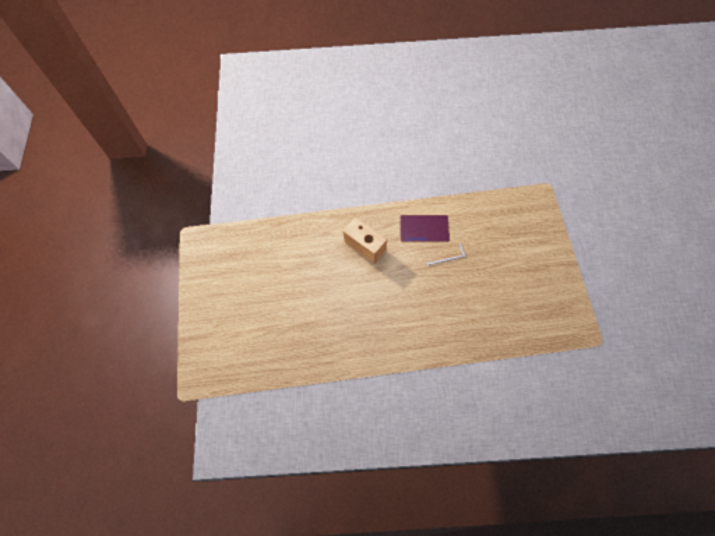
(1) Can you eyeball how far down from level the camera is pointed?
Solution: 66°.
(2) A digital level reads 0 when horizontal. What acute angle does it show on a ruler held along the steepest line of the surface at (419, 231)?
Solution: 0°.
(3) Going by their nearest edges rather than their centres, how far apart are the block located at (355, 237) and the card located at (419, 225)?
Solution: 30 mm.
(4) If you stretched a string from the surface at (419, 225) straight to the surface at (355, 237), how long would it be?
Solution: 128 mm.
